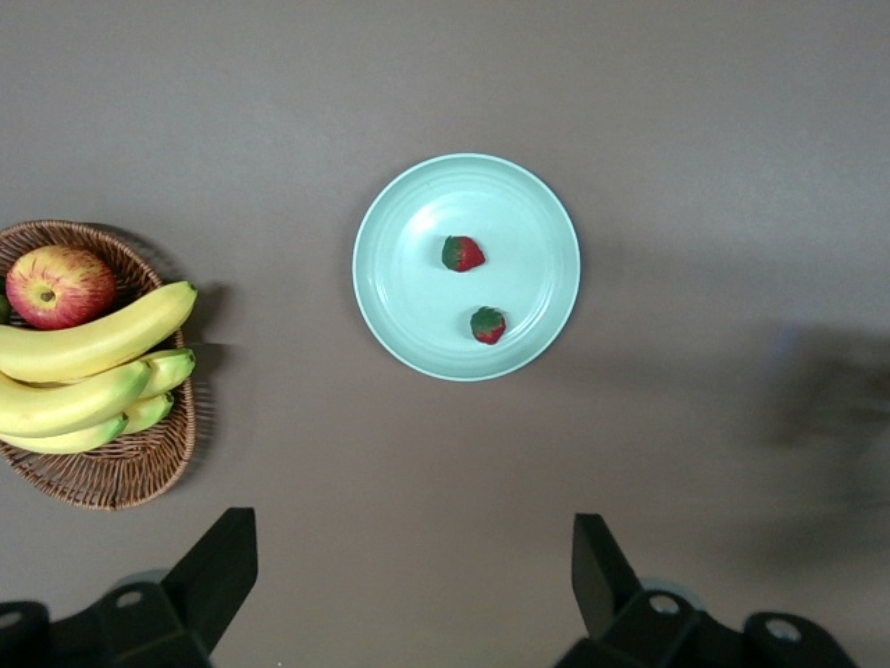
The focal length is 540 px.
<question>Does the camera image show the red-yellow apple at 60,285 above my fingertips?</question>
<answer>Yes.</answer>
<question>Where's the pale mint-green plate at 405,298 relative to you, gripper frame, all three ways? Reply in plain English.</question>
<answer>The move that takes the tool tip to the pale mint-green plate at 405,298, in its own frame, is 3.1 cm left, 7.1 cm up and 33.8 cm forward.</answer>
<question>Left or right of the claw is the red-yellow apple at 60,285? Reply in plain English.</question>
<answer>The red-yellow apple at 60,285 is positioned to the gripper's left.</answer>
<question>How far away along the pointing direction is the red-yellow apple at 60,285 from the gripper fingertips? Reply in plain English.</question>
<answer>Moving straight along its axis, the tool tip reaches the level of the red-yellow apple at 60,285 after 27.9 cm.</answer>
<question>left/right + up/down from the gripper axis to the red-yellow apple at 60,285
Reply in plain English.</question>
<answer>In the gripper's frame, pointing the fingers straight at the red-yellow apple at 60,285 calls for a shift of 30.7 cm left and 8.2 cm up.</answer>
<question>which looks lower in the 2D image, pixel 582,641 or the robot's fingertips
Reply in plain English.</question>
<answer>In the 2D image, pixel 582,641 appears lower than the robot's fingertips.</answer>
